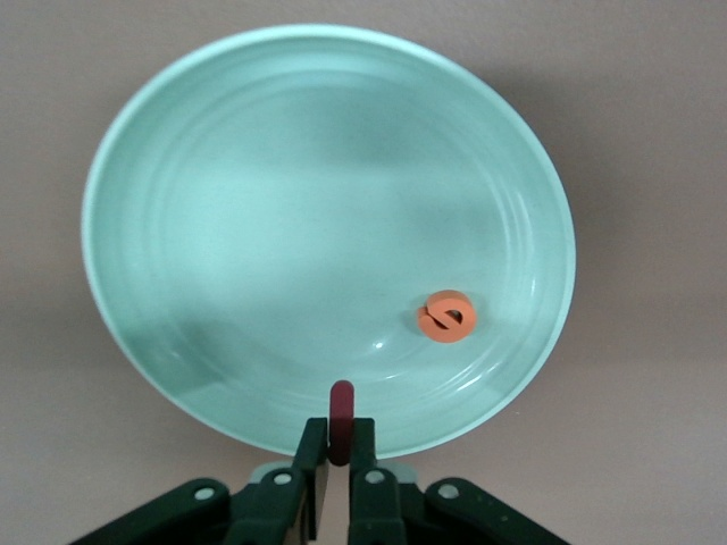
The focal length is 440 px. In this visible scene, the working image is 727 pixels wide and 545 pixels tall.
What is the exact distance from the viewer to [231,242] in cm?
19.7

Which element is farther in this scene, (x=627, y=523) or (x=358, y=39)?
(x=627, y=523)

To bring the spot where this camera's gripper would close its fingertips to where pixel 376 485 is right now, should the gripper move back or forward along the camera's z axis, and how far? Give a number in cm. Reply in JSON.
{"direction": "back", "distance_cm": 5.1}

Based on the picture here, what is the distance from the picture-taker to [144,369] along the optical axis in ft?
0.667

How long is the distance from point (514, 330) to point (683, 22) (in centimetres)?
13.2

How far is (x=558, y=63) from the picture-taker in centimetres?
16.1

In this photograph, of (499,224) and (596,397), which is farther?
(596,397)

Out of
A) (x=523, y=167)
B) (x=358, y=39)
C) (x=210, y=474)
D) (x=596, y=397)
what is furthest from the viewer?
(x=210, y=474)

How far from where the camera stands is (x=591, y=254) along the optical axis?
0.199m

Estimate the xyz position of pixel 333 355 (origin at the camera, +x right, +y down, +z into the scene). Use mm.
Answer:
(-17, 40, 226)

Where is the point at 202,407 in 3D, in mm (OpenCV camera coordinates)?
(-83, 65, 221)

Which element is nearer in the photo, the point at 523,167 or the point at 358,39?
the point at 358,39

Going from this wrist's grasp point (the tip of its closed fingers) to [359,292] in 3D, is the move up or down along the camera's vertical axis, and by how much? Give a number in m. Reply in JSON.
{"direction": "up", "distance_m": 0.055}

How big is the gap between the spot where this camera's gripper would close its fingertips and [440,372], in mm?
77

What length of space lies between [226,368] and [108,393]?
0.083m

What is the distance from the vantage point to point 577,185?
0.184 meters

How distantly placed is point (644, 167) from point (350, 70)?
0.125m

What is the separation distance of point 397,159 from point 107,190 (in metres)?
0.112

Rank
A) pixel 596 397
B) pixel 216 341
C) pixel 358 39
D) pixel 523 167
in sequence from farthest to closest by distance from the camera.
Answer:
1. pixel 596 397
2. pixel 216 341
3. pixel 523 167
4. pixel 358 39

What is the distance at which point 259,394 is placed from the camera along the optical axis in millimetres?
232

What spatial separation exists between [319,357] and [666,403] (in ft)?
0.630

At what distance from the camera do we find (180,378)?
21.5 cm

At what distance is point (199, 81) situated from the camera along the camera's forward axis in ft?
0.493

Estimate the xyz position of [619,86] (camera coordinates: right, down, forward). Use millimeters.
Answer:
(95, -72, 165)

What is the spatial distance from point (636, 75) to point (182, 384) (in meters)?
0.236

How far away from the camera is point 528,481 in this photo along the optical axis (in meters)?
0.277

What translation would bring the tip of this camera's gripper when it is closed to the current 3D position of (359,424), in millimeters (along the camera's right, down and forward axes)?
(8, -11, -11)
